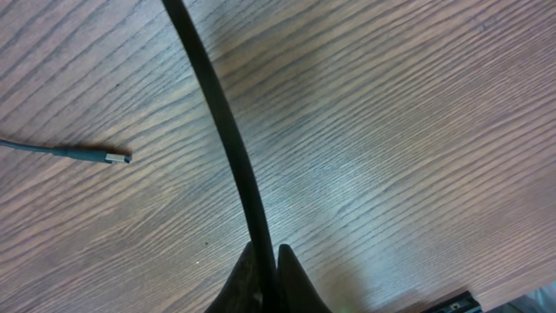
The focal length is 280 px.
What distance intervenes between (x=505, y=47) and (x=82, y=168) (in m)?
0.332

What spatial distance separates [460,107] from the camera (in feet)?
0.742

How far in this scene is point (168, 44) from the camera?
183 mm

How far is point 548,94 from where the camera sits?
0.755 ft

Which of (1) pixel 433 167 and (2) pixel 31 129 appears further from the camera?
(1) pixel 433 167

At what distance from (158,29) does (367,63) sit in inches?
5.68

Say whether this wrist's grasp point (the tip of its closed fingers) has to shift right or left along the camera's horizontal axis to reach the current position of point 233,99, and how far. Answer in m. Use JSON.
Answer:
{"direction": "left", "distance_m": 0.030}

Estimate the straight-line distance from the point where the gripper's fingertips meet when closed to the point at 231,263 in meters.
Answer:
0.193

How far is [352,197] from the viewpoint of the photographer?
0.253 meters

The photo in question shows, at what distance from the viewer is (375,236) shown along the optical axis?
0.907 ft

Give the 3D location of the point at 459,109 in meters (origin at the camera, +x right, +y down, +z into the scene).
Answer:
(0.149, -0.037, 0.227)

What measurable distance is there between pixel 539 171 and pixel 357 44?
22.4cm

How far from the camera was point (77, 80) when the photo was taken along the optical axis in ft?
0.610

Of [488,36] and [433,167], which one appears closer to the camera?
[488,36]

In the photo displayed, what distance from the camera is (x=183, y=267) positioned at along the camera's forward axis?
0.870ft

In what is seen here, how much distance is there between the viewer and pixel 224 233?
0.832ft

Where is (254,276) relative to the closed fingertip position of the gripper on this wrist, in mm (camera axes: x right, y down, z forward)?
(-5, -5, -25)

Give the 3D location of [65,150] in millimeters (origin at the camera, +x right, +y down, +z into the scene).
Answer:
(-152, -3, 201)

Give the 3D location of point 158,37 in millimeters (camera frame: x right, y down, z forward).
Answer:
(-76, -76, 181)

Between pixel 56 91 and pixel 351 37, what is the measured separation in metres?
0.203

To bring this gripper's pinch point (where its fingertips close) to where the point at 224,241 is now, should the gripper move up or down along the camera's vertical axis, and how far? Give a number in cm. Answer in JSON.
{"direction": "down", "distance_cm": 4.4}

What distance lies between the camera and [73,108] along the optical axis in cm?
19.3

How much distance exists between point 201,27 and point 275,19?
0.158 feet

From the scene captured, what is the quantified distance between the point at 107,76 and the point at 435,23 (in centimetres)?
22.9

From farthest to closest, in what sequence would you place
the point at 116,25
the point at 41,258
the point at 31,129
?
1. the point at 41,258
2. the point at 31,129
3. the point at 116,25

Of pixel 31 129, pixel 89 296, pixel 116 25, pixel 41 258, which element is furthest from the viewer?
pixel 89 296

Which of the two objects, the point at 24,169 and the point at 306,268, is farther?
the point at 306,268
